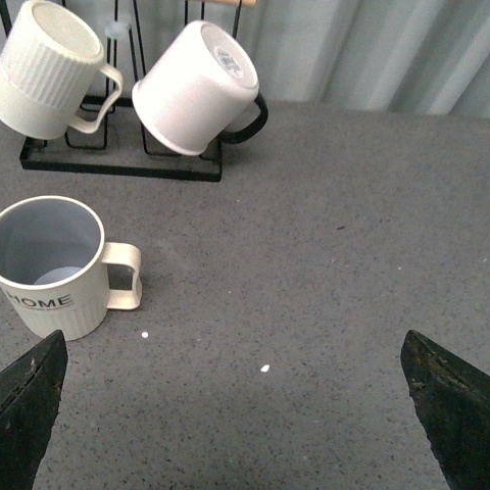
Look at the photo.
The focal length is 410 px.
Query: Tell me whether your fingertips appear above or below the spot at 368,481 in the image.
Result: Above
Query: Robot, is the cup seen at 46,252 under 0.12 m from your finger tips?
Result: No
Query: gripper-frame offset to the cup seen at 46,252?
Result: 0.135 m to the left / 0.107 m down / 0.225 m forward
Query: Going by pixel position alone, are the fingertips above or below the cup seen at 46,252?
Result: Below
